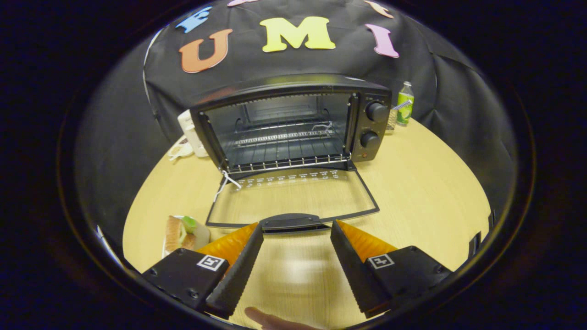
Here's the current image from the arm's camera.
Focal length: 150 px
1. How far off is the door handle seen at <290, 222> from whoever took this picture?
[a] 35.5 cm
[b] 16.7 cm
b
2. Estimate the camera's range to the surface at <341, 269>.
[a] 23.8 cm
[b] 13.7 cm
b
3. Is the table seen at <422, 183> farther from the camera than the plate seen at <202, 233>?
[a] No
[b] Yes
b
4. Work out how far the table seen at <422, 183> is from the surface at <373, 149>.
[a] 6.9 cm
[b] 13.2 cm
b
5. I want to know how far the surface at <306, 255> is from the camera.
[a] 16.1 cm
[b] 7.8 cm
[c] 3.8 cm
[d] 33.2 cm
a
